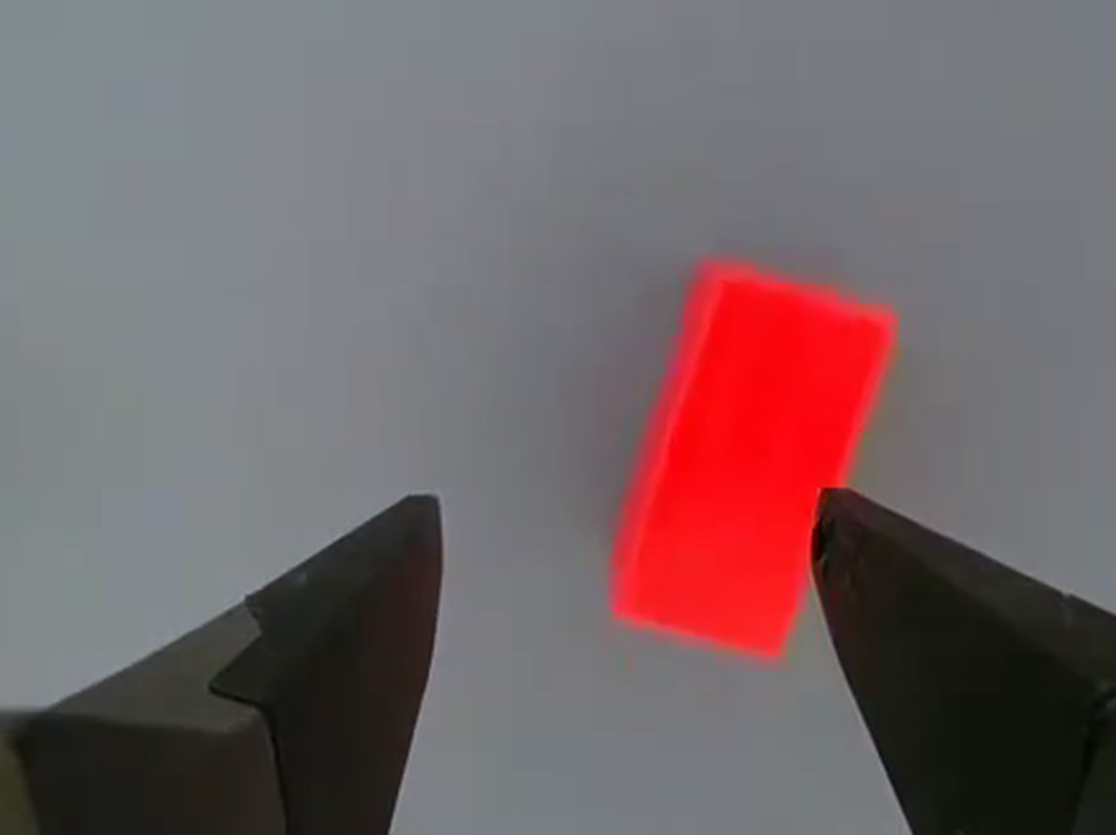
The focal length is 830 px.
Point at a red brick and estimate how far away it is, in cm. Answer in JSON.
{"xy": [752, 460], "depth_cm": 13.7}
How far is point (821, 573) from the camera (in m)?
0.103
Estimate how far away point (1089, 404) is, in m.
0.160
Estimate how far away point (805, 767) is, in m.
0.176
